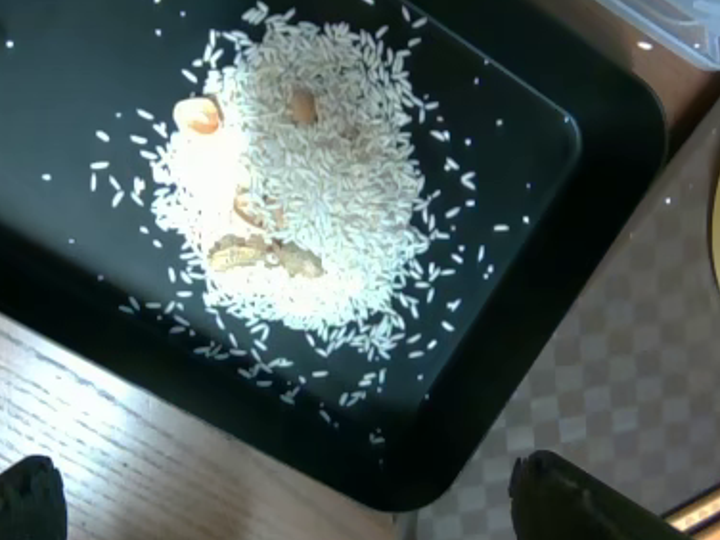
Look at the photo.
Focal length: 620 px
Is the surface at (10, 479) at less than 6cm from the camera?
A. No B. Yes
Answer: A. No
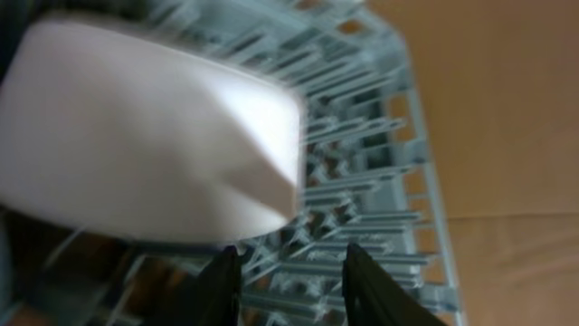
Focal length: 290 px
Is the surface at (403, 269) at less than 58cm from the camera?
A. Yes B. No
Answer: A. Yes
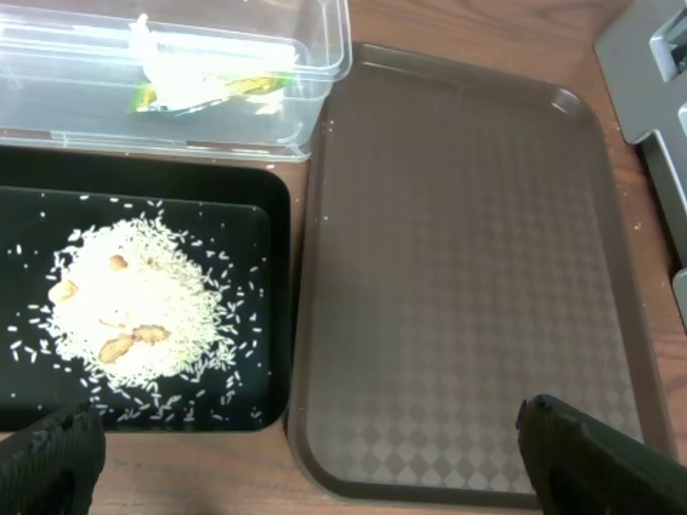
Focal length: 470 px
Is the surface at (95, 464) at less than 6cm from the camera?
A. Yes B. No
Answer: B. No
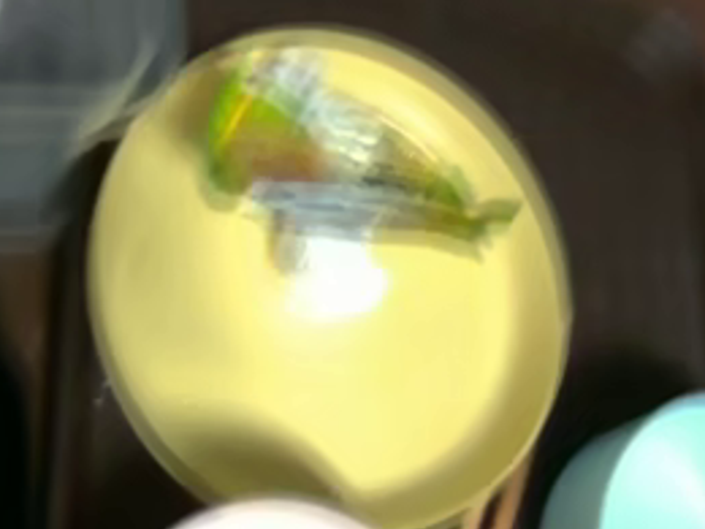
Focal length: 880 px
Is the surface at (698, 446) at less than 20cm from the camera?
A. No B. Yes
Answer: A. No
